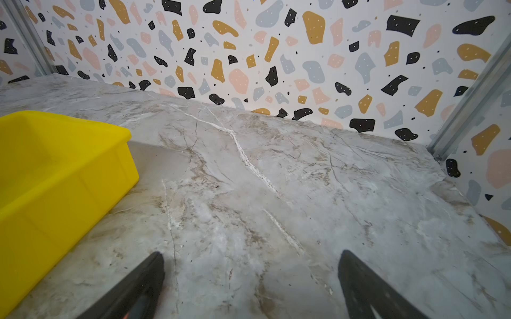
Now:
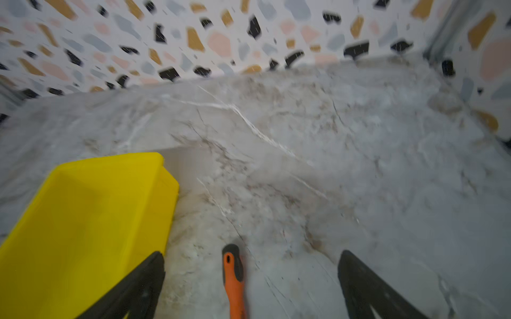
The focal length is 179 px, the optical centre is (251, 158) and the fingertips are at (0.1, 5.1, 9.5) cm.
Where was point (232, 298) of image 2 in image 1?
out of view
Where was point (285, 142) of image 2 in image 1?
[270, 176]
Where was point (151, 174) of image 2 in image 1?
[107, 145]
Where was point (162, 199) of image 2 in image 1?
[107, 178]
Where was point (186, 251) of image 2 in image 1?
[99, 255]
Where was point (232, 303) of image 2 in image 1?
out of view
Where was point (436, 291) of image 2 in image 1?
out of view
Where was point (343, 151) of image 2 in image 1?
[330, 204]
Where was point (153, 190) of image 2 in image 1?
[100, 159]
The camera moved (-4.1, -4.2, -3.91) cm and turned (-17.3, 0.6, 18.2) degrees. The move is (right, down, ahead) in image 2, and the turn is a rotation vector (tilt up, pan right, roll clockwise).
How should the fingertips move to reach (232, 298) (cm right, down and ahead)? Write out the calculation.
In image 1: out of view, so can't triangulate
Estimated depth ≈ 19.9 cm
Right of the camera ≈ -2.1 cm
Down from the camera ≈ 14.5 cm
From the fingertips = (right, down, depth) − fingertips = (-2.1, 14.5, 19.9) − (0.1, 5.1, 9.5) = (-2.2, 9.4, 10.4) cm
Between the fingers? no
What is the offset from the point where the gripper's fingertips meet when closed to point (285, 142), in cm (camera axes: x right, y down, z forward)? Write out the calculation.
In image 1: (270, 176)
Lens distortion: small, but non-square pixels can throw off triangulation
Estimated depth ≈ 32.5 cm
Right of the camera ≈ 6.1 cm
Down from the camera ≈ -2.7 cm
From the fingertips = (right, down, depth) − fingertips = (6.1, -2.7, 32.5) − (0.1, 5.1, 9.5) = (6.0, -7.8, 23.0) cm
Between the fingers? no
